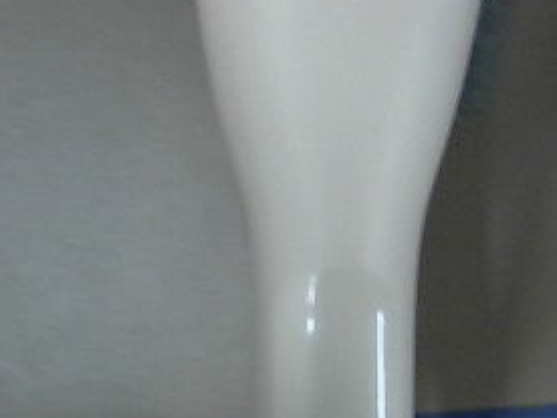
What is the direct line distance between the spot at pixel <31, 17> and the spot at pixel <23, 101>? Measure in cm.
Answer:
1.6 cm.
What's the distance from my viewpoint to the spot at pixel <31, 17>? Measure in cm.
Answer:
16.9 cm.
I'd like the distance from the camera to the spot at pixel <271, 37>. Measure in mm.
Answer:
126 mm.
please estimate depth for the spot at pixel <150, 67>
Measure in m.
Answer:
0.171 m.
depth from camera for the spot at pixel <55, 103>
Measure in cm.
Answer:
17.4 cm.
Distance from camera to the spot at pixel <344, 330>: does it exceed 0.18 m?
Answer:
No.
